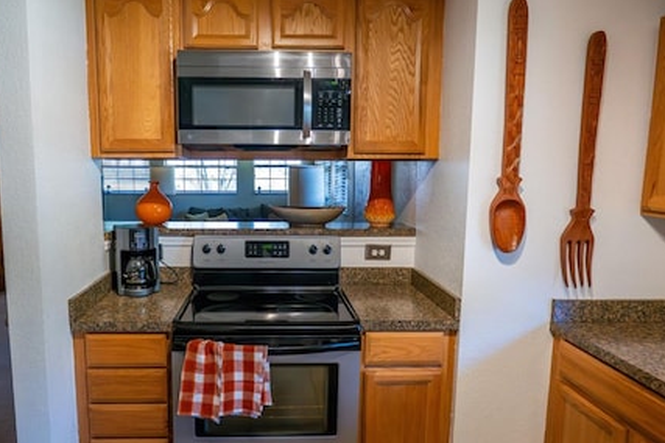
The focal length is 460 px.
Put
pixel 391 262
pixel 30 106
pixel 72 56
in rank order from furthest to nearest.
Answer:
pixel 391 262 > pixel 72 56 > pixel 30 106

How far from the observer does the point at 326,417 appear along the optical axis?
1.82 meters

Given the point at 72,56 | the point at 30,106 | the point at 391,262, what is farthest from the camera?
the point at 391,262

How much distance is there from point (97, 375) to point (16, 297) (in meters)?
0.47

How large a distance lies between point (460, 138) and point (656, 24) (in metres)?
0.79

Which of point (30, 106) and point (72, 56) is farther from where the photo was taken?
point (72, 56)

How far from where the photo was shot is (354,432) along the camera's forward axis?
183 centimetres

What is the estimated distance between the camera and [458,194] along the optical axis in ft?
6.32

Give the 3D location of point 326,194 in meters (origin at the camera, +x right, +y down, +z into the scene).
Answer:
(-0.06, -0.18, 3.14)

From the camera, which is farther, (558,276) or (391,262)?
(391,262)

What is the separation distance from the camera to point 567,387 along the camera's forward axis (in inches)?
72.9

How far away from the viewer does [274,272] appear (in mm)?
2223

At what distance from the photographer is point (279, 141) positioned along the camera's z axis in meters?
1.98

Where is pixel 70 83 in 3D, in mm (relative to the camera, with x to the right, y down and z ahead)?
(-1034, -544, 1711)

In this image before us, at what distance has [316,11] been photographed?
2.02 m

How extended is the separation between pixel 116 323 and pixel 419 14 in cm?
181

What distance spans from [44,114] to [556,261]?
6.49 ft

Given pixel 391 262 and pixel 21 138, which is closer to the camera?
pixel 21 138

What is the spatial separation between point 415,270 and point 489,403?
0.69m

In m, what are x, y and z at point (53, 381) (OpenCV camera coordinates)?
(-1.02, 0.58, 1.56)

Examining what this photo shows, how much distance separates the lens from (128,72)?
1.92m

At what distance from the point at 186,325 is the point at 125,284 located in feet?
1.64

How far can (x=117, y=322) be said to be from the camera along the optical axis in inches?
67.7
